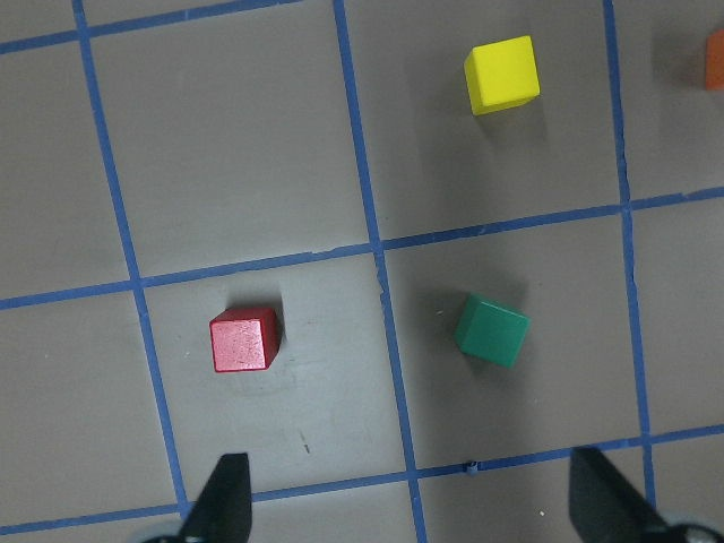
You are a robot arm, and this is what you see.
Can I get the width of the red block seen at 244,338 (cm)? 6.3 centimetres.
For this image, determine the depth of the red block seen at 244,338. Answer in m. 0.465 metres.
